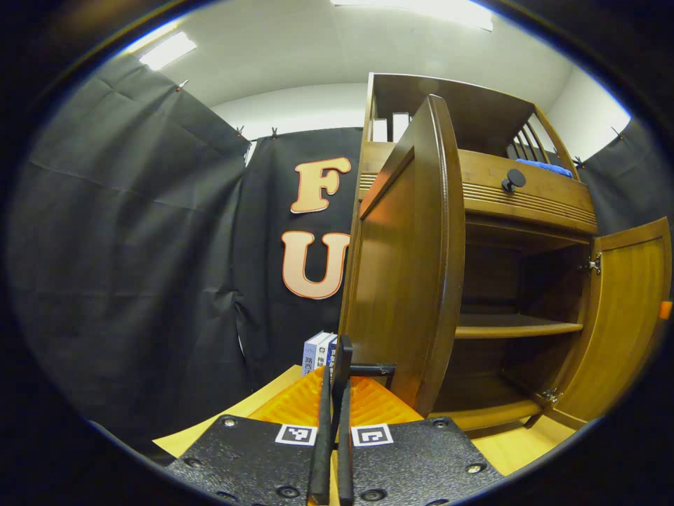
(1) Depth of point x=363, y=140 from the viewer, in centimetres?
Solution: ~42 centimetres
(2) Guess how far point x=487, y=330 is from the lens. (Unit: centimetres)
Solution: ~32 centimetres
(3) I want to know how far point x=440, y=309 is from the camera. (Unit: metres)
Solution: ~0.10 metres
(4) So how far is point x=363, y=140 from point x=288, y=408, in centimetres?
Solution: ~50 centimetres
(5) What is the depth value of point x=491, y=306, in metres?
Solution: ~0.60 metres
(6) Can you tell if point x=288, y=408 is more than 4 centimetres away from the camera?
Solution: Yes
